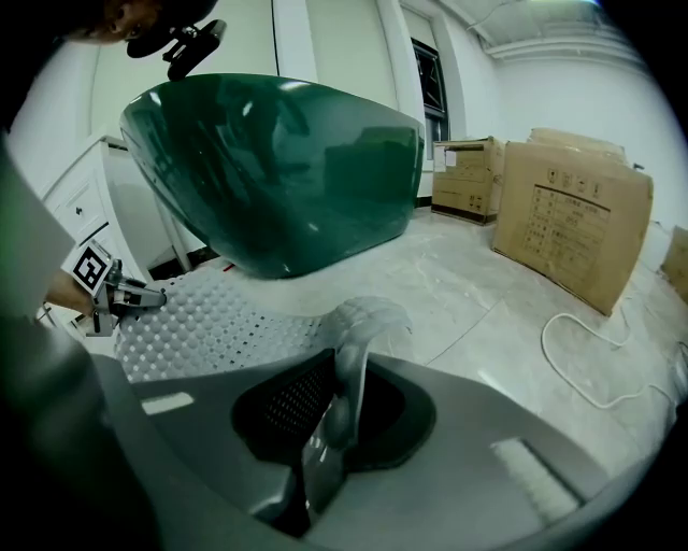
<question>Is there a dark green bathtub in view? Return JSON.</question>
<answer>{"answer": true}</answer>
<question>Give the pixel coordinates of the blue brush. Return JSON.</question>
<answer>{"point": null}</answer>
